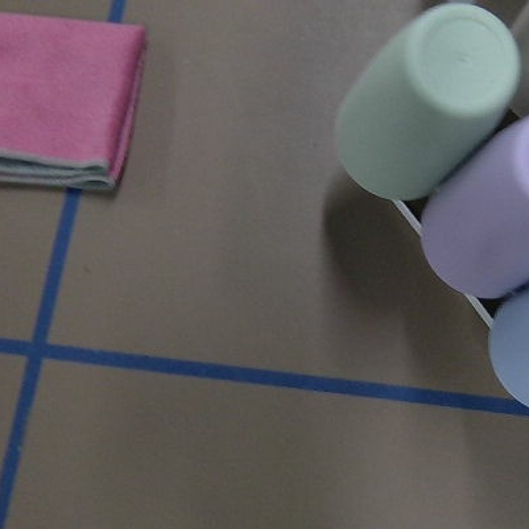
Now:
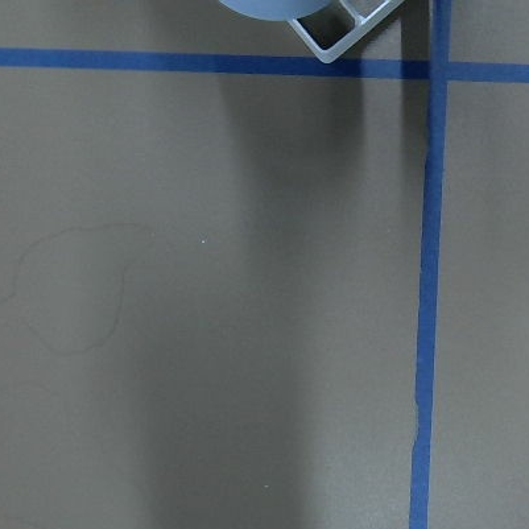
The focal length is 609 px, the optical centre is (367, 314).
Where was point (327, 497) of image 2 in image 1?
out of view
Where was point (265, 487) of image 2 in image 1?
out of view
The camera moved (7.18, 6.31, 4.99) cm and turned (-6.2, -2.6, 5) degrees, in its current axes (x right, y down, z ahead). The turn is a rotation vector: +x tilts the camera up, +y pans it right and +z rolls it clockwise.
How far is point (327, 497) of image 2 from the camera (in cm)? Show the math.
Same point in image 1: out of view, so can't triangulate
Depth by eye ≈ 34.2 cm
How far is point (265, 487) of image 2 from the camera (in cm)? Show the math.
Same point in image 1: out of view, so can't triangulate
Depth by eye ≈ 34.3 cm
